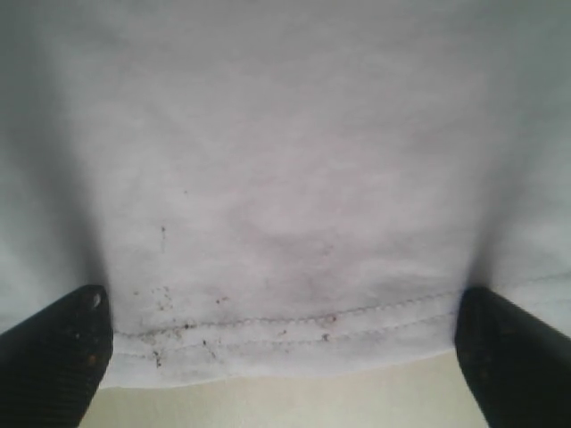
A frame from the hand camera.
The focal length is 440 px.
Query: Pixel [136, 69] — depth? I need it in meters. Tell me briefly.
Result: 0.103 m from the camera.
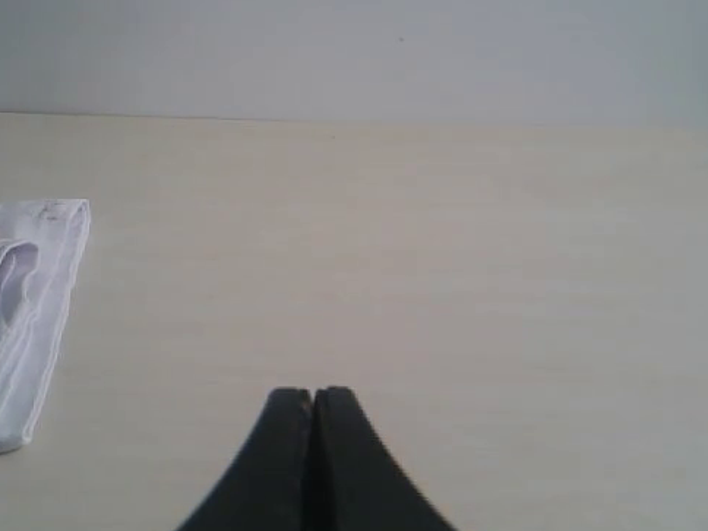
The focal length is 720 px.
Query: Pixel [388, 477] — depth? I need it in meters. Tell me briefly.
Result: 0.089 m from the camera.
